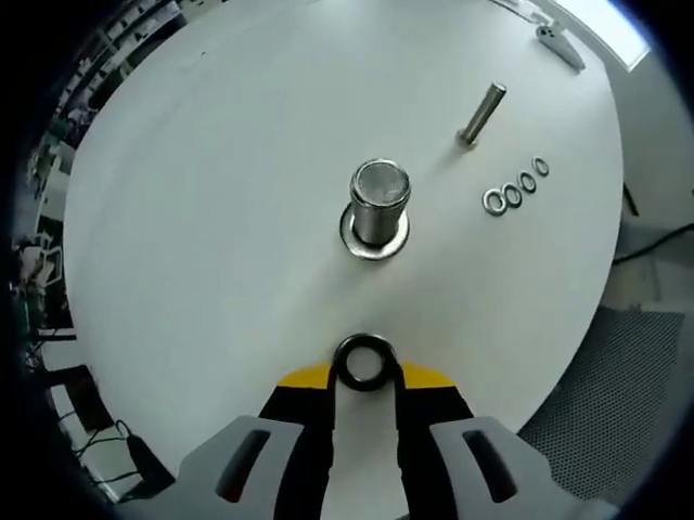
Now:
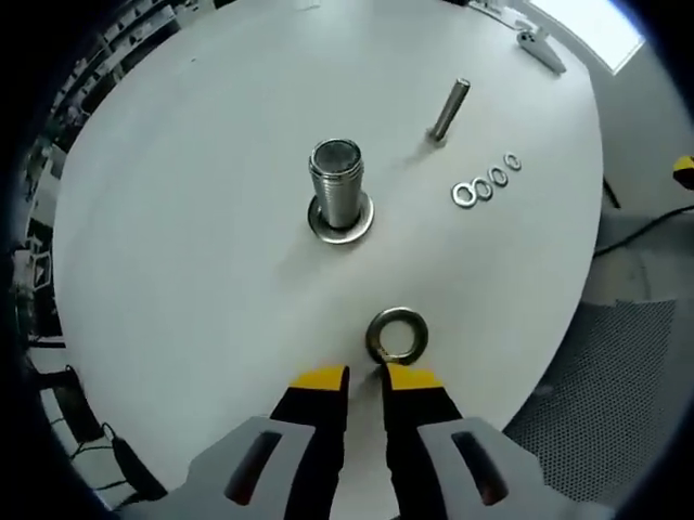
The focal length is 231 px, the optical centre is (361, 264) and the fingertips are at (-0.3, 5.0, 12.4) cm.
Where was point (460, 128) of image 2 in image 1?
[489, 129]
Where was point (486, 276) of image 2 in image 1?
[513, 286]
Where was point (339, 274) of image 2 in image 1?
[372, 289]
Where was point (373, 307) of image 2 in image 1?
[403, 320]
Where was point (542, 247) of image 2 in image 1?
[567, 256]
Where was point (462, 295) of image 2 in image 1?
[489, 305]
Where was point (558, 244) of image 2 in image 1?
[583, 252]
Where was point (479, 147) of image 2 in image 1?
[508, 151]
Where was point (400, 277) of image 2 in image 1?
[431, 290]
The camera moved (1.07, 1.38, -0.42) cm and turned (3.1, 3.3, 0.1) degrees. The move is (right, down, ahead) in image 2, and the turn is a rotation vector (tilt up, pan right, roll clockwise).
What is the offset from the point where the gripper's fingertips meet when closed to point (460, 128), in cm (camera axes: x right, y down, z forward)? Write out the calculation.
Same point in image 1: (489, 129)
Lens distortion: too large to triangulate
Depth by eye ≈ 15.6 cm
Right of the camera ≈ 8.3 cm
Down from the camera ≈ -11.4 cm
Offset = (right, down, depth) - fingertips = (8.3, -11.4, 15.6) - (-0.3, 5.0, 12.4) = (8.6, -16.4, 3.2) cm
Between the fingers? no
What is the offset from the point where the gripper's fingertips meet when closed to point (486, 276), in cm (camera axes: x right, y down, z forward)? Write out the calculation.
Same point in image 1: (513, 286)
Lens distortion: too large to triangulate
Depth by eye ≈ 13.6 cm
Right of the camera ≈ 8.2 cm
Down from the camera ≈ 0.8 cm
Offset = (right, down, depth) - fingertips = (8.2, 0.8, 13.6) - (-0.3, 5.0, 12.4) = (8.5, -4.2, 1.2) cm
Between the fingers? no
